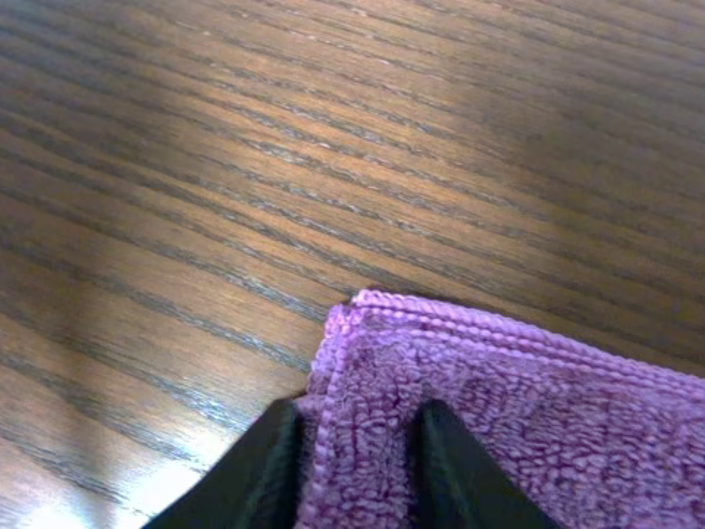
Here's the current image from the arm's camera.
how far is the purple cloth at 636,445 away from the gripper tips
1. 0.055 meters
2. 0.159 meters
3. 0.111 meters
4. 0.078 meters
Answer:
1
